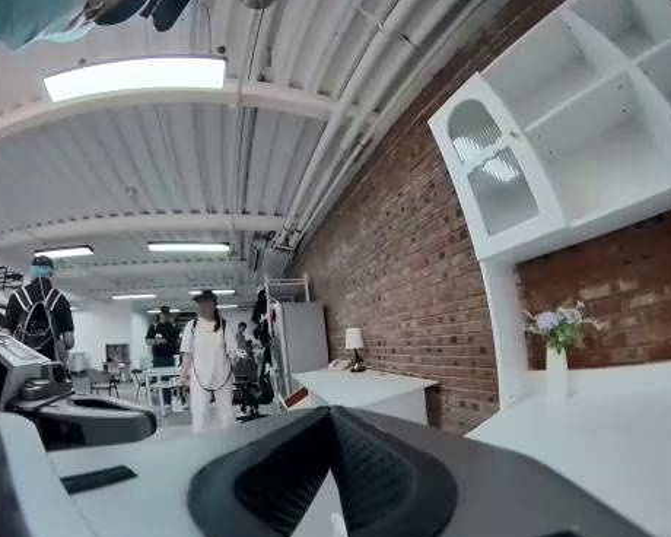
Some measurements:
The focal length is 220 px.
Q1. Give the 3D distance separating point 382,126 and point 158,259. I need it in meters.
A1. About 4.780 m.

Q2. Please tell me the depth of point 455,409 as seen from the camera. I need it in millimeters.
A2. Looks like 995 mm.

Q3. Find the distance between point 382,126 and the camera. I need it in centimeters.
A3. The camera is 161.0 cm from point 382,126.

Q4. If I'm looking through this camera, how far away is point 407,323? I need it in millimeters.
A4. I'd say 1425 mm.

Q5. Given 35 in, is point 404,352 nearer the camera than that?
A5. no

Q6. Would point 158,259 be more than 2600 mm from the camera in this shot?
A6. yes

